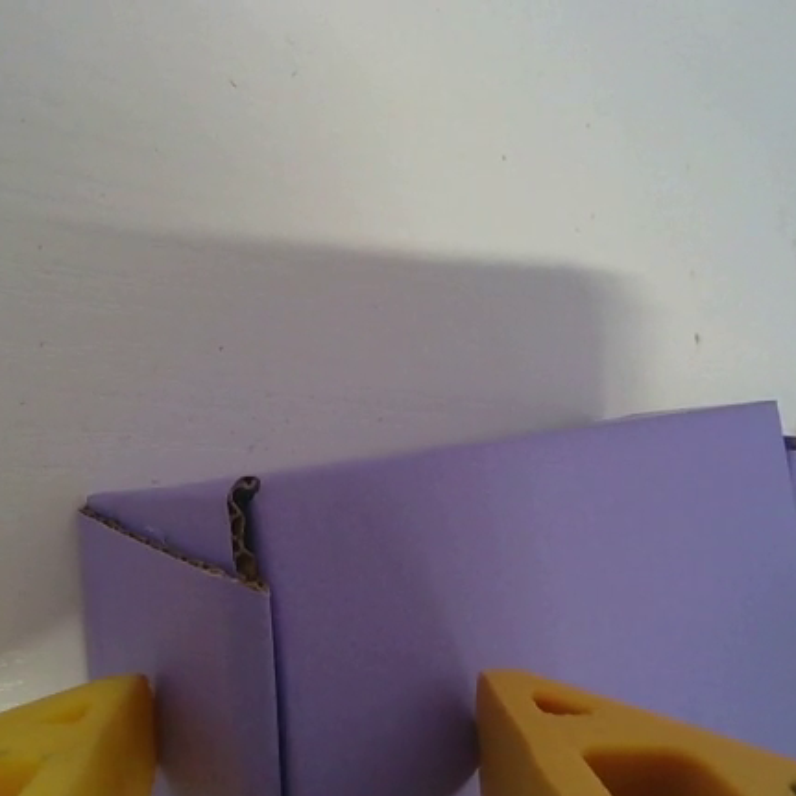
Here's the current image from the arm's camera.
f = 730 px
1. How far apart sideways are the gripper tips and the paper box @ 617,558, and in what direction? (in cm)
right 5.1
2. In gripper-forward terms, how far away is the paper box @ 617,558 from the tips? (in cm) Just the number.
3.2
